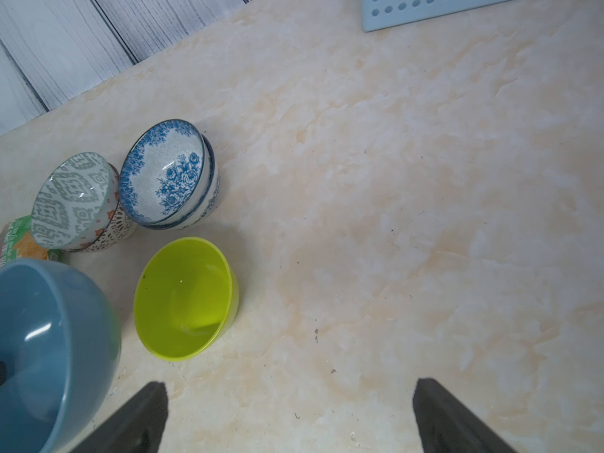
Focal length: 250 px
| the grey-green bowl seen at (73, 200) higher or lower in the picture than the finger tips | higher |
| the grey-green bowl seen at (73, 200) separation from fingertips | 14.7 in |
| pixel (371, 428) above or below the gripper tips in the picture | below |
